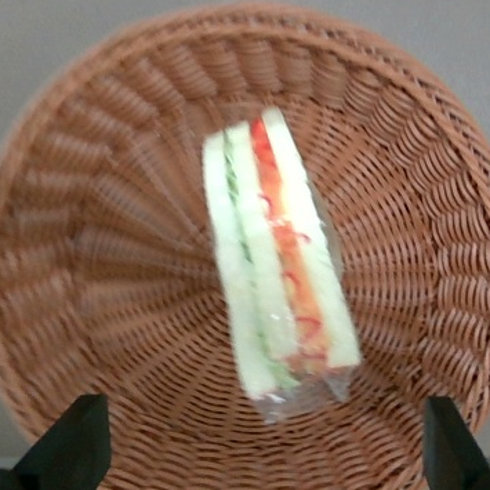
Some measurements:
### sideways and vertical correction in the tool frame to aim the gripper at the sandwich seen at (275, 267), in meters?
0.002 m to the left, then 0.027 m up

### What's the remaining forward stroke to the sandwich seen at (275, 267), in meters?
0.069 m

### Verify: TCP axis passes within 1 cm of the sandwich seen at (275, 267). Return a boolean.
false

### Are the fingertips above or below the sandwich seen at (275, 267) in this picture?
below

